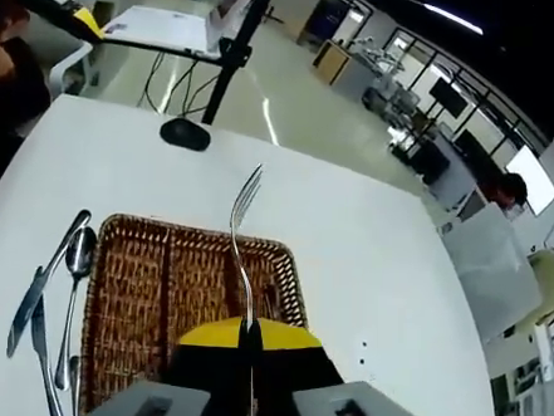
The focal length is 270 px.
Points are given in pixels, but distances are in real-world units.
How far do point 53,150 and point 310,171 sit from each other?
56.0cm

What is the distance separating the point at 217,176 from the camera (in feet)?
1.555

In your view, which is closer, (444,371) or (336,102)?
(444,371)

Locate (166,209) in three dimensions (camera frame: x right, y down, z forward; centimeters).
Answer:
(-16.5, 0.2, 37.4)

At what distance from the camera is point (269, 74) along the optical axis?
3.618 m

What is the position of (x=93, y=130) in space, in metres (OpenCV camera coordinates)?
(-0.332, -0.145, 0.389)

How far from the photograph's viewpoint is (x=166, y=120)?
0.507 meters

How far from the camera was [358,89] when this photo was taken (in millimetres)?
4771

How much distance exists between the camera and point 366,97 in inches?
199.84

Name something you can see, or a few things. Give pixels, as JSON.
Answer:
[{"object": "fork", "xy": [236, 221]}]

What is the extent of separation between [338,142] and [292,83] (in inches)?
55.66

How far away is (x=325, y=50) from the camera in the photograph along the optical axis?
15.427ft

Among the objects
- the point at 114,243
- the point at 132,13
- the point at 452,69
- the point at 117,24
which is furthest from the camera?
the point at 452,69

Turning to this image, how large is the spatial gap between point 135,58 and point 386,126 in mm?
4787

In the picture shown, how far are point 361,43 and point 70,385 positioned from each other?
252.27 inches

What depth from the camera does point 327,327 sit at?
15.07 inches

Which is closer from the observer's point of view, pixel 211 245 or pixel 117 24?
pixel 211 245

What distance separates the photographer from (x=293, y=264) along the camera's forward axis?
36.0 centimetres
